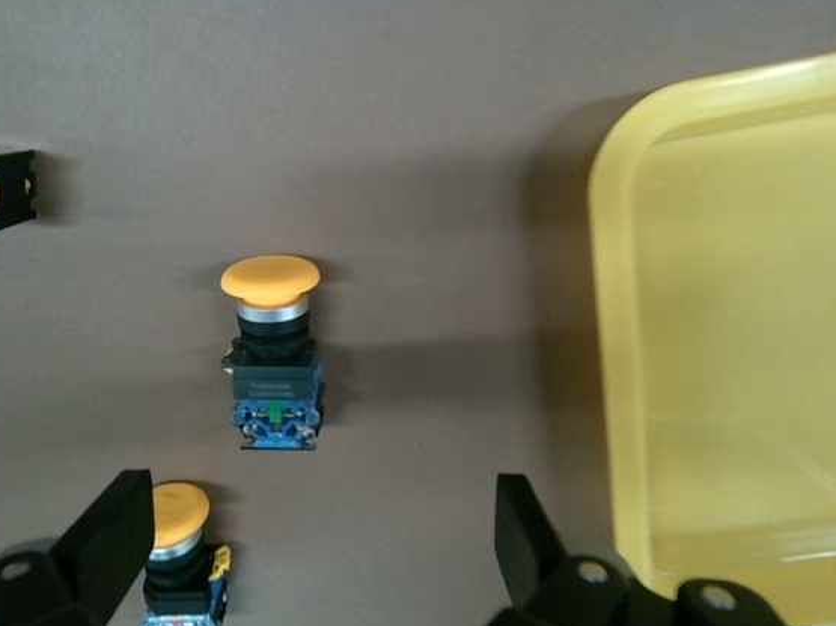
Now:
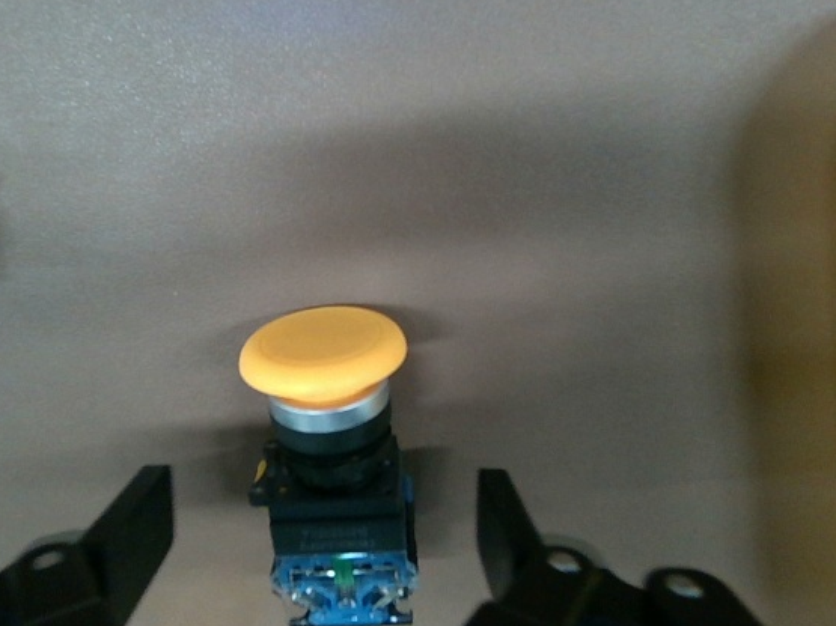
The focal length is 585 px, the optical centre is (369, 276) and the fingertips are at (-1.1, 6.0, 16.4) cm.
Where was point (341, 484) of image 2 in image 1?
[276, 357]
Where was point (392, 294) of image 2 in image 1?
[317, 249]
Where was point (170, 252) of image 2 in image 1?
[184, 215]
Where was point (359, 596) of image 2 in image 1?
[283, 430]
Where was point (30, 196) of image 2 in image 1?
[99, 174]
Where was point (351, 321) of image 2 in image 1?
[290, 261]
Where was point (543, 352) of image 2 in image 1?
[408, 295]
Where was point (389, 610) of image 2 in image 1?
[302, 441]
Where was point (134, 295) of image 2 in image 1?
[158, 240]
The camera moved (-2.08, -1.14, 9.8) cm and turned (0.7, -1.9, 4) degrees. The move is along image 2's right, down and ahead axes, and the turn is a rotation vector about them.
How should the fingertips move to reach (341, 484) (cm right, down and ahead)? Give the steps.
Same point in image 1: (276, 357)
Lens distortion: small
Without the rotation = (276, 357) rotated by (-0.7, 1.9, -4) degrees = (302, 370)
Disparity in y = 370 − 484 = -114 px
Pixels from centre = 370 − 276 = 94 px
Depth = (focal length × move down − pixels from centre × move ahead) / disparity = (585 × (-1.14) − 94 × 9.8) / (-114) = (-666.9 − 921.2) / (-114) = -1588.1 / (-114) = 13.9 cm
Right of the camera = (x − centre x) × depth / focal length = (341 − 369) × 13.9 / 585 = -0.7 cm
Down from the camera = (y − centre y) × depth / focal length = (484 − 276) × 13.9 / 585 = 4.9 cm
From the fingertips = (right, down, depth) − fingertips = (-0.7, 4.9, 13.9) − (-1.1, 6.0, 16.4) = (0.4, -1.1, -2.5) cm
If I closed now, would that point be between the fingertips? maybe
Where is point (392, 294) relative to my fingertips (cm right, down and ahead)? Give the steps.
Same point in image 1: (317, 249)
Lens distortion: small
Without the rotation = (317, 249) rotated by (-0.7, 1.9, -4) degrees = (335, 259)
Disparity in x = 335 − 392 = -57 px
Pixels from centre = 335 − 369 = -34 px
Depth = (focal length × move right − pixels from centre × move ahead) / disparity = (585 × (-2.08) − (-34) × 9.8) / (-57) = (-1216.8 − (-333.2)) / (-57) = -883.6 / (-57) = 15.5 cm
Right of the camera = (x − centre x) × depth / focal length = (392 − 369) × 15.5 / 585 = 0.6 cm
Down from the camera = (y − centre y) × depth / focal length = (294 − 276) × 15.5 / 585 = 0.5 cm
From the fingertips = (right, down, depth) − fingertips = (0.6, 0.5, 15.5) − (-1.1, 6.0, 16.4) = (1.7, -5.5, -0.9) cm
If I closed now, would that point be between the fingertips? no
